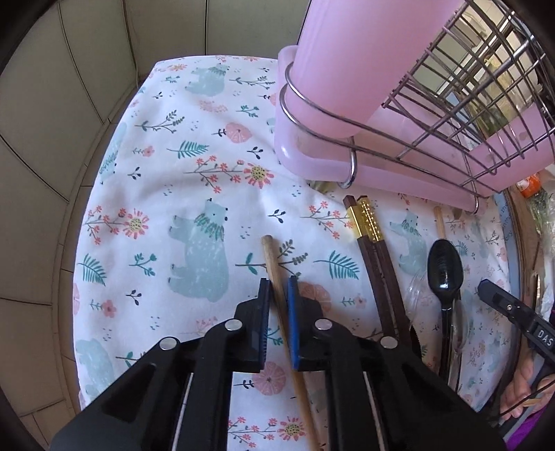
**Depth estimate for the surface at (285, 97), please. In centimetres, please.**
12.1 centimetres

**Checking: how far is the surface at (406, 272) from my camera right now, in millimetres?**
149 millimetres

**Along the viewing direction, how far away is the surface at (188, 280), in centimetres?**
11.8 centimetres

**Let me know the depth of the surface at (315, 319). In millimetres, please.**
86 millimetres

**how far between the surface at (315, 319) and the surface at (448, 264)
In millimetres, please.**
140 millimetres

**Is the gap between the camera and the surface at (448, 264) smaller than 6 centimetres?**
No

